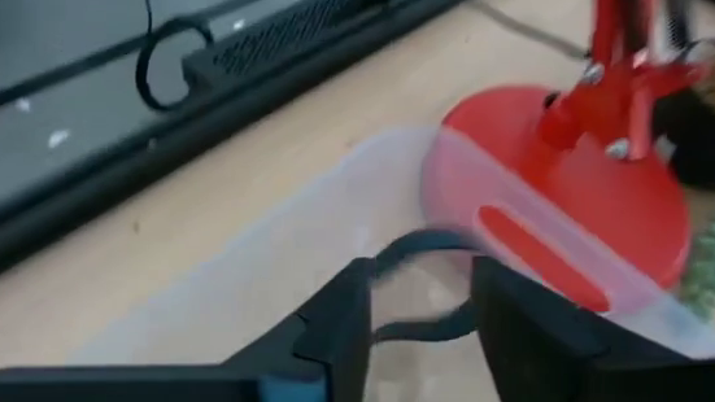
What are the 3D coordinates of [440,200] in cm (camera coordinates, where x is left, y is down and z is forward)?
(-4.4, 0.0, 22.0)

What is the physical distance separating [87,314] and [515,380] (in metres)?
0.180

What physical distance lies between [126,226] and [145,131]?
49 mm

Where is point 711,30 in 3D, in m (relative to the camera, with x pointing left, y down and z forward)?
(-0.348, -0.168, 0.388)

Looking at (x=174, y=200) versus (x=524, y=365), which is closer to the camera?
(x=524, y=365)

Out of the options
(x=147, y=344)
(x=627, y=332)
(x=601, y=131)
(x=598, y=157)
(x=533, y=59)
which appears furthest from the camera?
(x=533, y=59)

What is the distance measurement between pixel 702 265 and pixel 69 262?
32.6 centimetres

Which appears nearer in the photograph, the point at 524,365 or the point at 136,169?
the point at 524,365

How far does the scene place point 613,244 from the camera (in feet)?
0.665

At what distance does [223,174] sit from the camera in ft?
0.756

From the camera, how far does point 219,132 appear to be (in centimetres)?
23.6

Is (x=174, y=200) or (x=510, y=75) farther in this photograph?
(x=510, y=75)

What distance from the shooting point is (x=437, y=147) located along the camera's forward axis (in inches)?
9.27

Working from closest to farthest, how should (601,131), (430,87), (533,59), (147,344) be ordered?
(147,344) < (601,131) < (430,87) < (533,59)

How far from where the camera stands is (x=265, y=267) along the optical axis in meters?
0.205

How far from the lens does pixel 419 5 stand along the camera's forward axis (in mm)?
322

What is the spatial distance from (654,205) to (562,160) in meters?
0.055

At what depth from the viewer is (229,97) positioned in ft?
0.793

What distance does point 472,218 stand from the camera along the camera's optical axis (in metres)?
0.204

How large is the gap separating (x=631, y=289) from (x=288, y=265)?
16.7 cm

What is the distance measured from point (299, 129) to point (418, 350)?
14.3 centimetres

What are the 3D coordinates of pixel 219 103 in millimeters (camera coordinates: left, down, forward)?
(77, -55, 238)

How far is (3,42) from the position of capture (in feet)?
4.697
